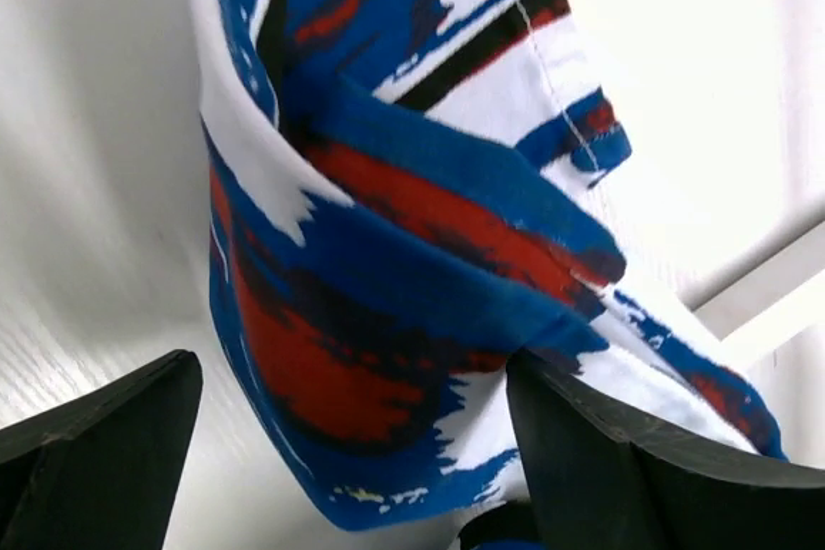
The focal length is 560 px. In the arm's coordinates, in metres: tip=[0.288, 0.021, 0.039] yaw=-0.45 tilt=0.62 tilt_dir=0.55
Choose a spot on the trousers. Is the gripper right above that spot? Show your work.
Trousers: at (384, 365)
Where the gripper would land: (351, 360)
Offset right in the image ≈ 0.000 m
Offset up in the image ≈ 0.011 m
Image right, in the arm's axes = (cos(yaw), sin(yaw)) = (cos(-0.45), sin(-0.45)) = (0.900, -0.435)
Image up, in the arm's axes = (-sin(yaw), cos(yaw)) = (0.435, 0.900)
Move = offset right × image right + offset up × image up = 0.000 × (0.900, -0.435) + 0.011 × (0.435, 0.900) = (0.005, 0.010) m
Target = tip + move = (0.288, 0.021) + (0.005, 0.010) = (0.293, 0.031) m
Length of the move = √(0.005² + 0.010²) = 0.011 m
Lined up (within 0.02 m)? 0.011 < 0.02, so yes
